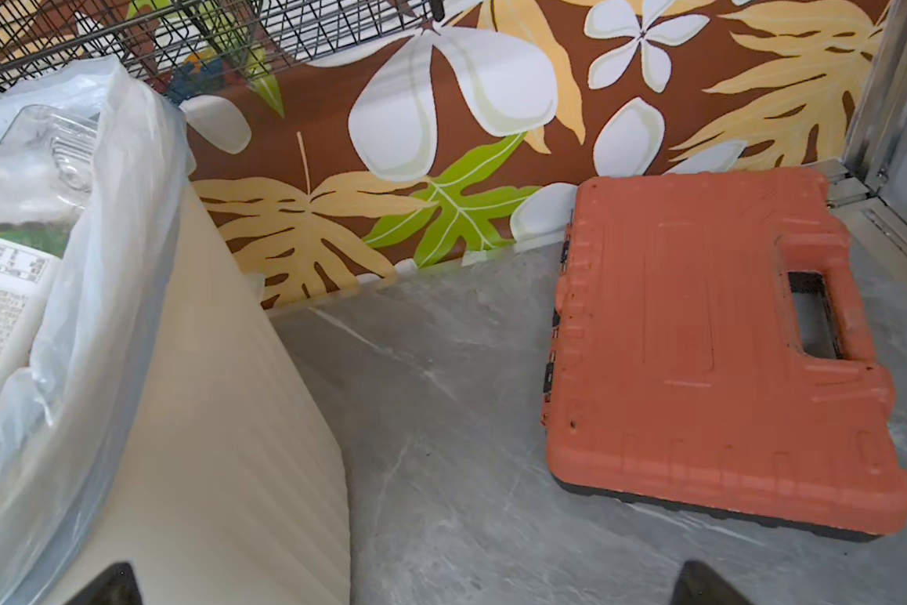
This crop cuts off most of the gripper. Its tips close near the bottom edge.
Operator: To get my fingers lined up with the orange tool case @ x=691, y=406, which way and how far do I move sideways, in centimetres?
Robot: right: 18.1 cm
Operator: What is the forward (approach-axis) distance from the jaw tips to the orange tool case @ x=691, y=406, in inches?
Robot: 8.0 in
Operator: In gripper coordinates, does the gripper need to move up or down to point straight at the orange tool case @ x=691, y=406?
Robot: down
